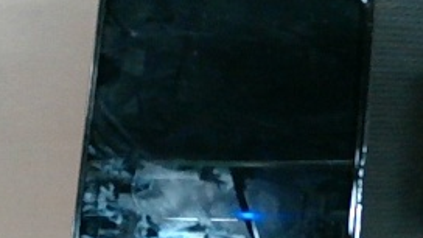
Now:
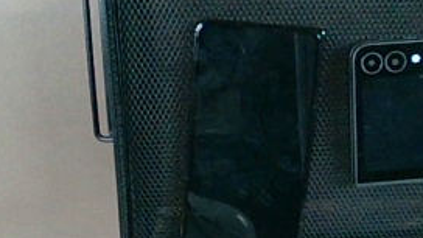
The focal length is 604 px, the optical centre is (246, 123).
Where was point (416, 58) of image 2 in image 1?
out of view
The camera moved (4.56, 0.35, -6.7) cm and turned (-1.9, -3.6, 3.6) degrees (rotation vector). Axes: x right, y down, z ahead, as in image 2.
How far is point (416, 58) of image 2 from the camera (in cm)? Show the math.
Same point in image 1: out of view, so can't triangulate
Estimated depth: about 32.9 cm
